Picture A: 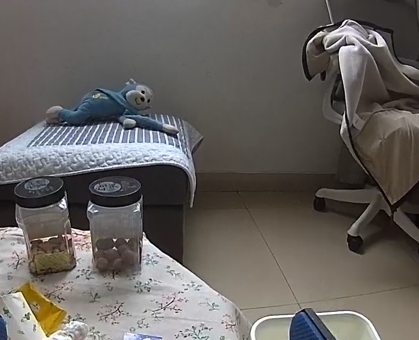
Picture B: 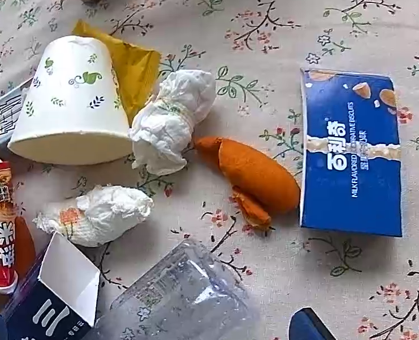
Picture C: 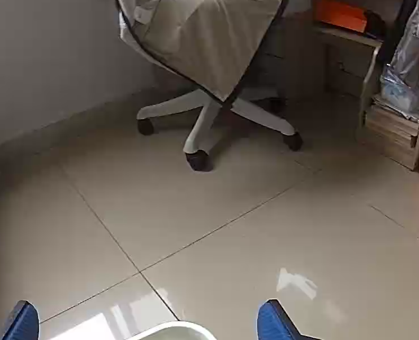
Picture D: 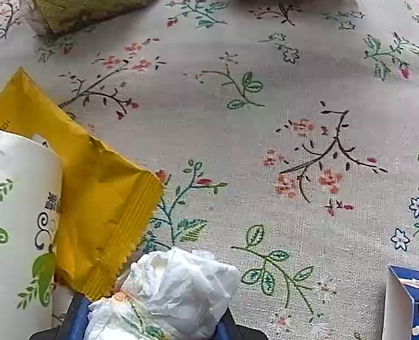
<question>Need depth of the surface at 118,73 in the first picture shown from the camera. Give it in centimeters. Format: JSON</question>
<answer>{"answer_cm": 135.0}</answer>
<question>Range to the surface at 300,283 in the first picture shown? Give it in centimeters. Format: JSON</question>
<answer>{"answer_cm": 102.0}</answer>
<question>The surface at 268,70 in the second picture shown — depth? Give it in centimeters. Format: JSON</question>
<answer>{"answer_cm": 22.8}</answer>
